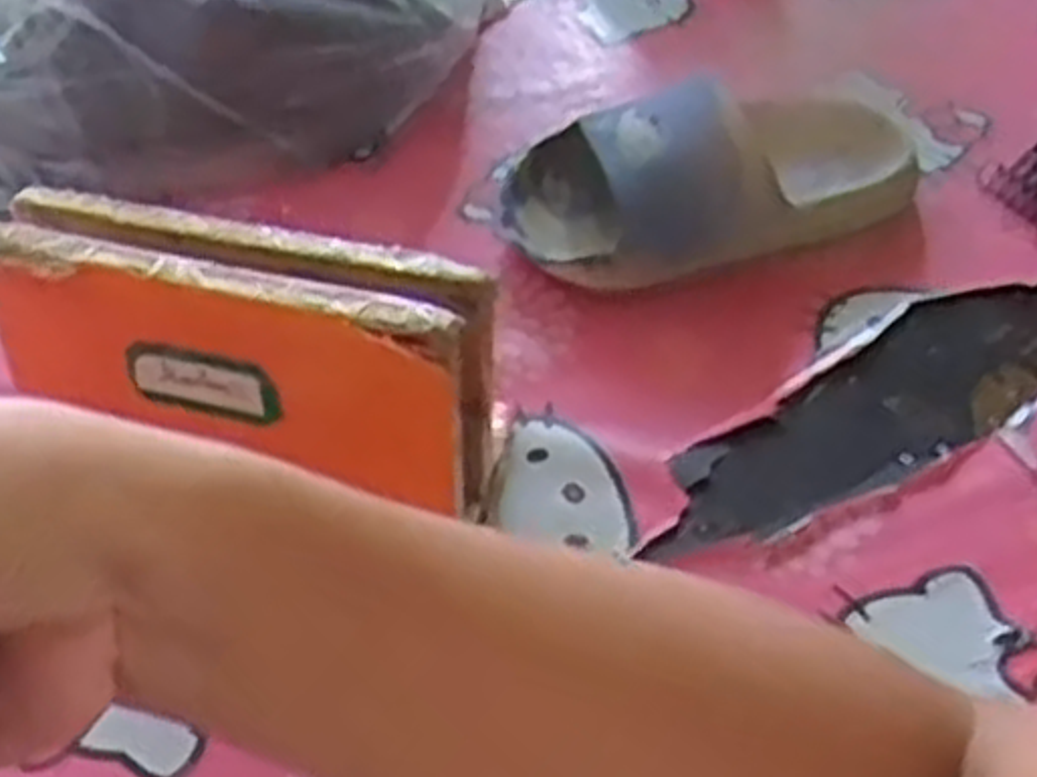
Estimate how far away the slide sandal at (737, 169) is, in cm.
58.5
